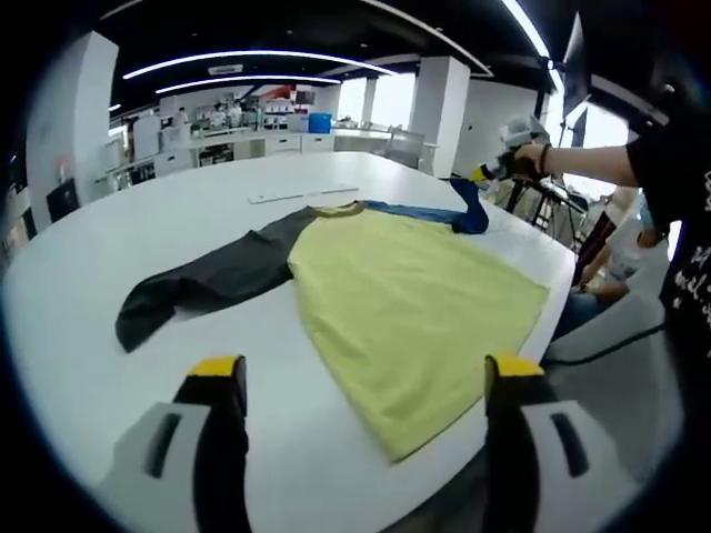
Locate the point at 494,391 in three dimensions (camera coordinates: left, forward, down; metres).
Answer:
(-0.058, 0.081, 0.056)

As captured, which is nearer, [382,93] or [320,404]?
[320,404]

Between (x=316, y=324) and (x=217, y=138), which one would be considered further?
(x=217, y=138)

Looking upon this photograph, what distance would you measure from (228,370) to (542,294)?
0.445 meters

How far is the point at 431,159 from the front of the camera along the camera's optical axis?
11.186ft

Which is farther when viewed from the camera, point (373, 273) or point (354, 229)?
point (354, 229)

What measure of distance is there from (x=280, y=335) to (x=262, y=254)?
14.6cm

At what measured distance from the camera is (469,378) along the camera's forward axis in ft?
0.644

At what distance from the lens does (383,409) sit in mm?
167

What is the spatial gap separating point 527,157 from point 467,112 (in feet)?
15.836

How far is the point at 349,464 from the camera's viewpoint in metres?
0.126

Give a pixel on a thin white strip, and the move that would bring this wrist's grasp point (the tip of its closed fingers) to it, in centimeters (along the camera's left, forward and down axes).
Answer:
[300, 194], offset (15.5, 43.0, -22.3)

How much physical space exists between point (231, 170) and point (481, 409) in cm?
97.5

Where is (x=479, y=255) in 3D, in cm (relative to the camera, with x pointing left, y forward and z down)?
(-21.5, 40.2, -1.6)

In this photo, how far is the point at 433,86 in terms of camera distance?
3.122 metres

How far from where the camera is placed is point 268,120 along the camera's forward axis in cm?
446.3

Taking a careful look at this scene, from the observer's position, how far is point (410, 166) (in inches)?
103.76

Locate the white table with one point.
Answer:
(133, 222)

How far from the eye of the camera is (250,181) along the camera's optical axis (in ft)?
2.068
